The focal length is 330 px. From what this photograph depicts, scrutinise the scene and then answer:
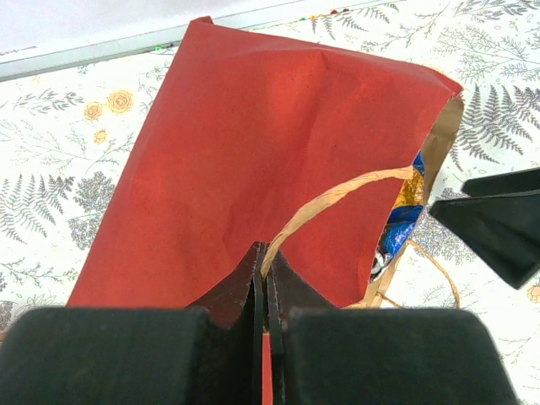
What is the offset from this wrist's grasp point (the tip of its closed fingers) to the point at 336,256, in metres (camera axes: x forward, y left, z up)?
(0.012, -0.035, -0.006)

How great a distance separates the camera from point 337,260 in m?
0.161

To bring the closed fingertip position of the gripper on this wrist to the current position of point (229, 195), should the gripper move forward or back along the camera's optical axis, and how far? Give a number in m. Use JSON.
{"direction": "forward", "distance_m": 0.063}

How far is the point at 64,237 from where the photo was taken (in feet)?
1.416

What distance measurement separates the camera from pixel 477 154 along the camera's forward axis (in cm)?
38.9

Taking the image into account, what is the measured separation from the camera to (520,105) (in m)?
0.390

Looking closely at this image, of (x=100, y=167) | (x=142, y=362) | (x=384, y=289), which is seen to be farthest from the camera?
(x=100, y=167)

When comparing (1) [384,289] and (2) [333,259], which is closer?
(2) [333,259]

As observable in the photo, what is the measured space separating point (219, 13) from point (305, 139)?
1.153 feet

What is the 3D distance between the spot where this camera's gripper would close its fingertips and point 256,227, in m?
0.052

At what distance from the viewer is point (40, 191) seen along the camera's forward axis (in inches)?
17.43

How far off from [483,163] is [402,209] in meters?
0.165

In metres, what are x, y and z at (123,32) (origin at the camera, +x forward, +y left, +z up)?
(0.459, 0.210, 0.247)

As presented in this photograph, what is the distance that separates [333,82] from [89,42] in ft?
1.444

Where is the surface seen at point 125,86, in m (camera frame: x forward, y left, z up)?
(0.447, 0.202, 0.166)

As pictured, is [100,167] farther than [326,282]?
Yes

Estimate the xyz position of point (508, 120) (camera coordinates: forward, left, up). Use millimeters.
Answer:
(390, -284, 104)

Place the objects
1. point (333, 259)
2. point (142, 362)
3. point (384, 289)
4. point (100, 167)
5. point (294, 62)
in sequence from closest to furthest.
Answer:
point (142, 362), point (333, 259), point (294, 62), point (384, 289), point (100, 167)

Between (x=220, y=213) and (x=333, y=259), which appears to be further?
(x=220, y=213)

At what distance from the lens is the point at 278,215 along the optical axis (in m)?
0.193

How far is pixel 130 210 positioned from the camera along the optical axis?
222 mm

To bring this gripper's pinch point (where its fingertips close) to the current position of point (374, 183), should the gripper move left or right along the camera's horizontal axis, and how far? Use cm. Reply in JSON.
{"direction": "right", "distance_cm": 5.1}

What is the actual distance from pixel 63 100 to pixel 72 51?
0.076 meters

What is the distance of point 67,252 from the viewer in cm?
42.9

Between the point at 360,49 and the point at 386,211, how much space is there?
0.343 meters

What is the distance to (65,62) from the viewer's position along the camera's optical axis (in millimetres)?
463

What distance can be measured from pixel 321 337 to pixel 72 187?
49.1 centimetres
